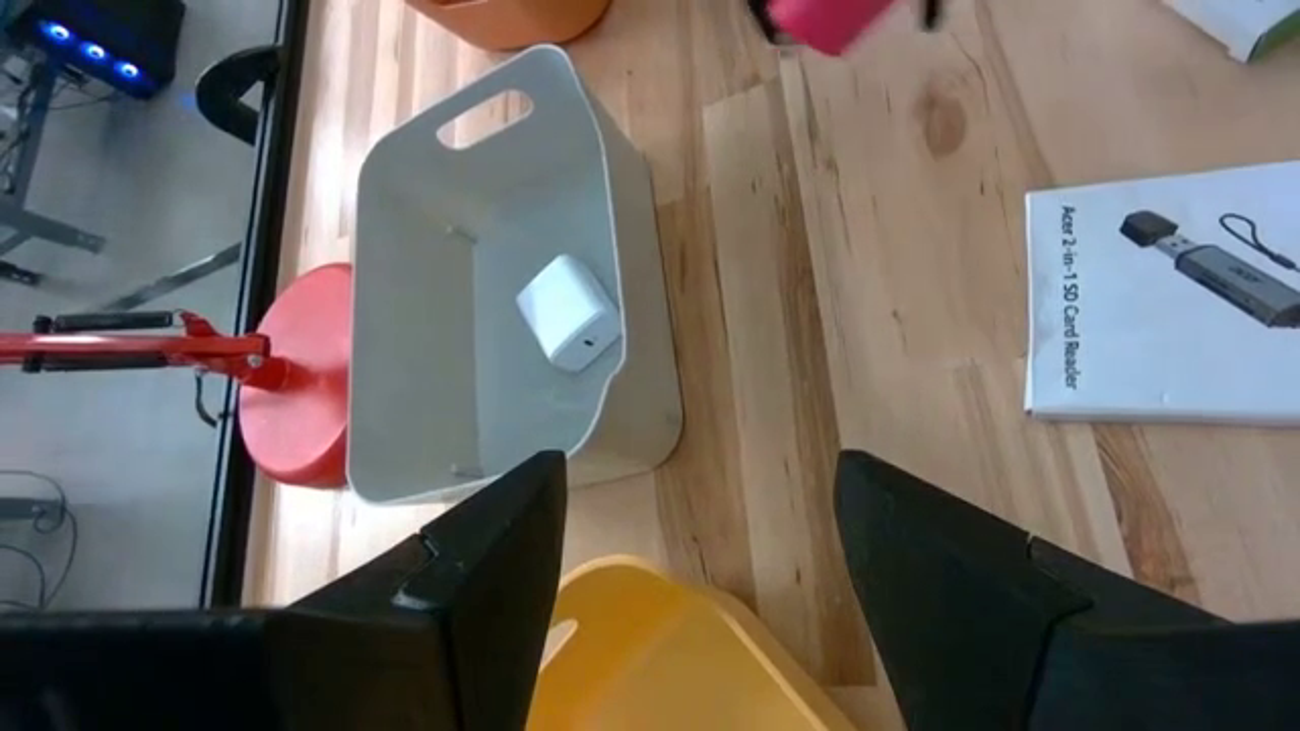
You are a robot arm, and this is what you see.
In the real world, how wide is the white cube-shaped charger in mm? 42
What distance separates the yellow bin @ <671, 660> from the white cube-shaped charger @ <565, 307> in mm? 170
distance camera the yellow bin @ <671, 660>
Use mm. 282
